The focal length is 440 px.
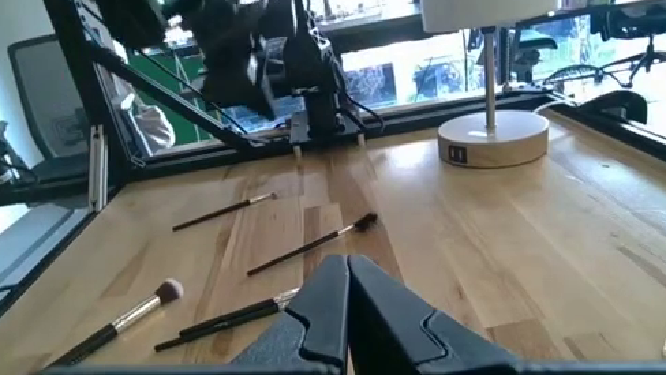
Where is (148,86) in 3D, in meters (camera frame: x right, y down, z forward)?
(-0.289, -0.158, 0.682)

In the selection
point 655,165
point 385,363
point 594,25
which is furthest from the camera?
point 594,25

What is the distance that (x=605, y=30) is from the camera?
11.518 ft

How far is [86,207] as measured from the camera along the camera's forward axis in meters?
0.663

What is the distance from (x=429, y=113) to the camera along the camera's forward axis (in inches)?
30.07

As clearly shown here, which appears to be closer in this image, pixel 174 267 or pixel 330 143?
pixel 174 267

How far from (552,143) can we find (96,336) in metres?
0.573

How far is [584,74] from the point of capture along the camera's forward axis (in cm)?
358.8

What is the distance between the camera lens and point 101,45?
2.139ft

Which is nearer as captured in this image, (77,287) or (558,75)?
(77,287)

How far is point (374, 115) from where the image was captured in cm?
76.7

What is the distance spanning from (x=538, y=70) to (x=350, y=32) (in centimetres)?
289.3

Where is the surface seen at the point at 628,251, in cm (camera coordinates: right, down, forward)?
(24.0, 5.2, 37.1)

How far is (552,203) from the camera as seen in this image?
45.9 centimetres

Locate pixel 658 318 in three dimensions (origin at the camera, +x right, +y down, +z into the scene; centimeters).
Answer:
(21.5, 8.7, 30.1)

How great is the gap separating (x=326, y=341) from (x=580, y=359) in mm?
280

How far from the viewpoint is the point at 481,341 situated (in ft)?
0.214

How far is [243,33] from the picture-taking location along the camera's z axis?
1.536ft

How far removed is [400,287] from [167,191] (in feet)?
2.137

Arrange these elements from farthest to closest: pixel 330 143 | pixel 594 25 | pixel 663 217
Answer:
pixel 594 25
pixel 330 143
pixel 663 217

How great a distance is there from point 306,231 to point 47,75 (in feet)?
6.240

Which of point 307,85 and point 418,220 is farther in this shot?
point 307,85

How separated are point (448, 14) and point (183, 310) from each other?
1.383 ft
